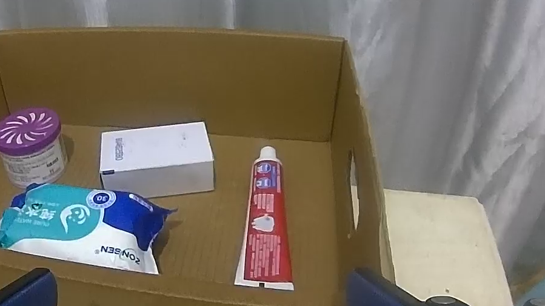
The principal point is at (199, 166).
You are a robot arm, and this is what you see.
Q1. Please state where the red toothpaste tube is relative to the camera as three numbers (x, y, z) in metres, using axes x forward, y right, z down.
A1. 0.324, 0.033, 0.035

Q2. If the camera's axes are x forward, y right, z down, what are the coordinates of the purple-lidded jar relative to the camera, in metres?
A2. 0.351, -0.162, -0.019

